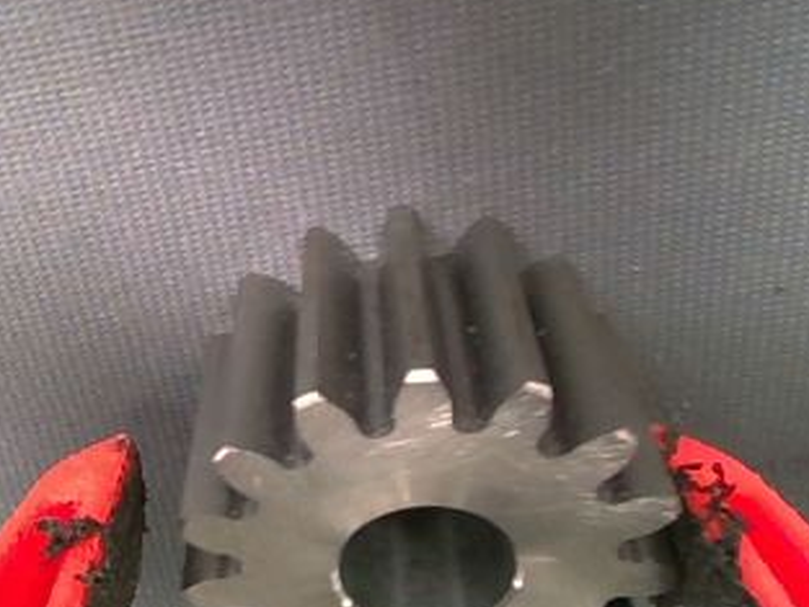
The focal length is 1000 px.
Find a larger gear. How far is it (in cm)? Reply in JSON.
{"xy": [427, 489], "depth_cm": 7.7}
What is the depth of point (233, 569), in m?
0.082
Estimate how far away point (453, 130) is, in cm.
9.3
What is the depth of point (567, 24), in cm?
8.8
